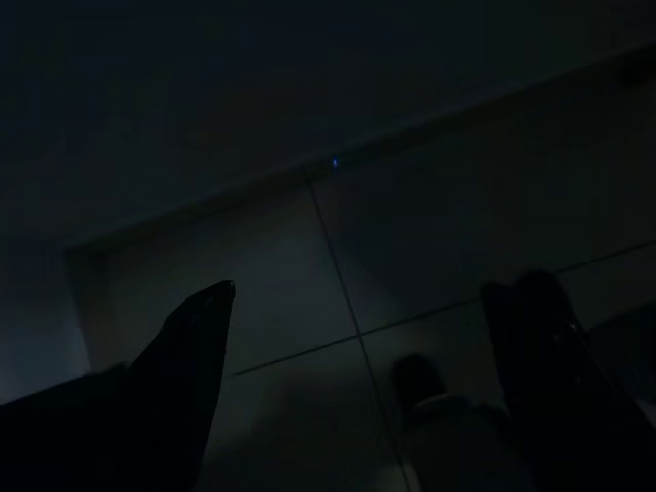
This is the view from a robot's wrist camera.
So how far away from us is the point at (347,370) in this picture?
Approximately 644mm.

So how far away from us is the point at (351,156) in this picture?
Approximately 633mm.

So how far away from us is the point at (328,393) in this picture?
Approximately 642mm.

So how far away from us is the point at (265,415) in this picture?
Approximately 644mm.

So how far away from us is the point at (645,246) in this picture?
Approximately 622mm.

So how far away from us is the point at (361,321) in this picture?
Approximately 651mm.

